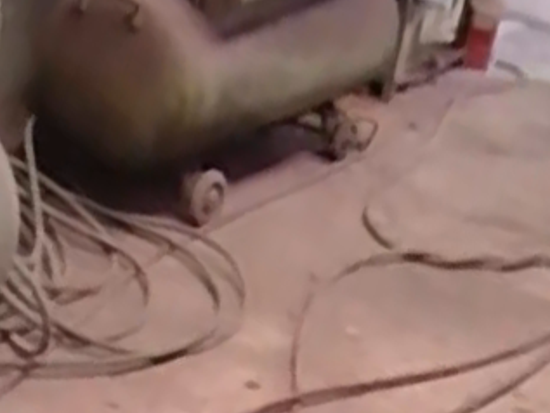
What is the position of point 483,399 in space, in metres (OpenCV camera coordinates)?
(0.289, 0.270, 1.643)

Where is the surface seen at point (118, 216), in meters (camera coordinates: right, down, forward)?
(-0.272, 0.017, 2.009)

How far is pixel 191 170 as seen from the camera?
79.35 inches

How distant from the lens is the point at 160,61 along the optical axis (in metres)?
1.86

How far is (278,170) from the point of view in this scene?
2.48m

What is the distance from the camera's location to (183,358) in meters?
1.67

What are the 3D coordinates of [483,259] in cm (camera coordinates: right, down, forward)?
(34.7, 8.9, 197.4)

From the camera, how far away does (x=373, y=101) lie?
291.6 centimetres

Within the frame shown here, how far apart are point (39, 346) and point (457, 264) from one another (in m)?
0.76

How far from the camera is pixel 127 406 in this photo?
1541mm

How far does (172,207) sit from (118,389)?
0.56 m

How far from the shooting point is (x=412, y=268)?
78.99 inches

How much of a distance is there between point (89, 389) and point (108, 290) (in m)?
0.37

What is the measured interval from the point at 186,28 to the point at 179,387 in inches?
23.82

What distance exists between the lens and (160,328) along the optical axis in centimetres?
180.8

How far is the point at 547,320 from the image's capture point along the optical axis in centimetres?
187.0
